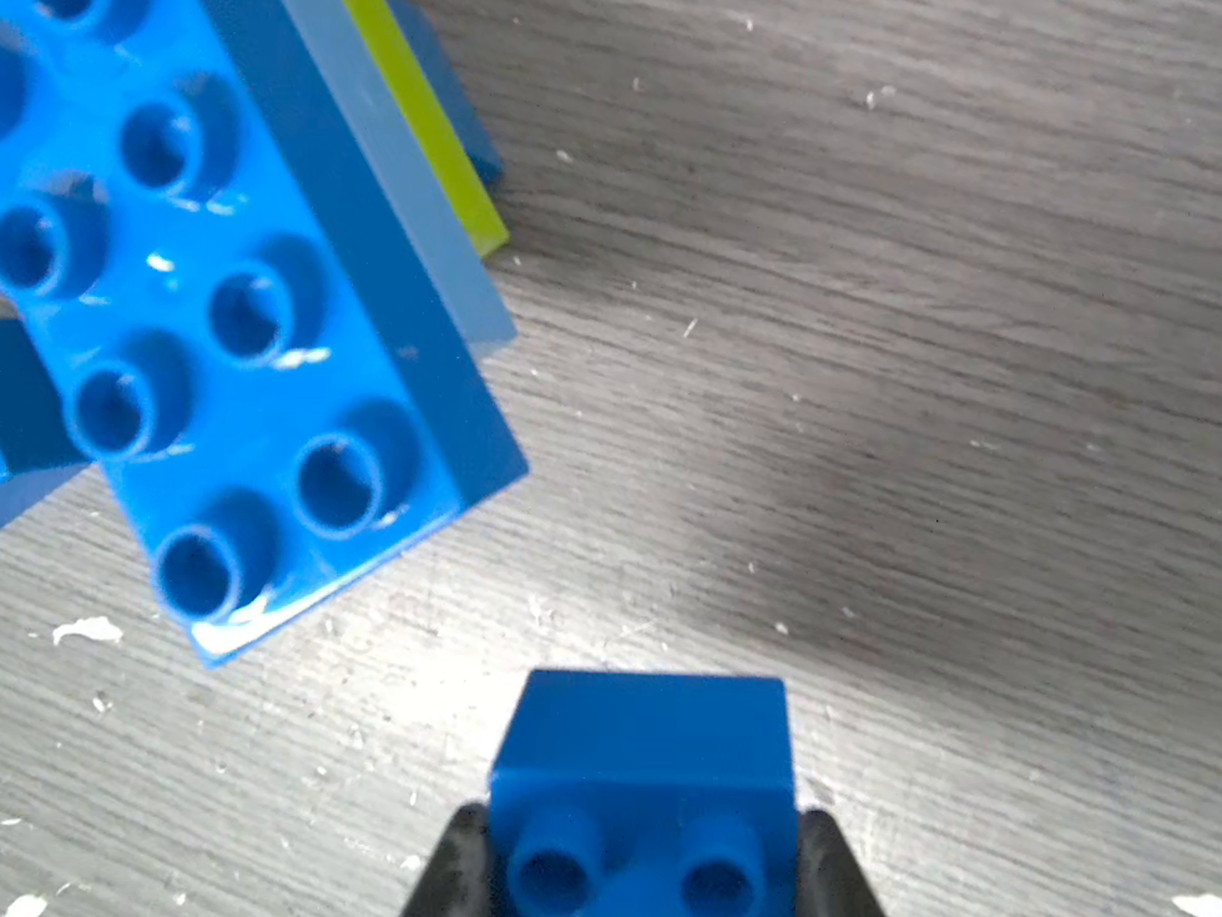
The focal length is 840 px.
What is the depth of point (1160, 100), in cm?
13.1
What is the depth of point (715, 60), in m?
0.14
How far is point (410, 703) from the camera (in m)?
0.16
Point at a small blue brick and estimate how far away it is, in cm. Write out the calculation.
Location: (645, 806)
Edge pixels: (495, 869), (794, 879)
Span in pixels = √((794 - 495)² + (879 - 869)²) = 299 px
Actual span ≈ 2.9 cm
Depth = focal length × actual span / span in pixels = 840 × 2.9 / 299 = 8.1 cm
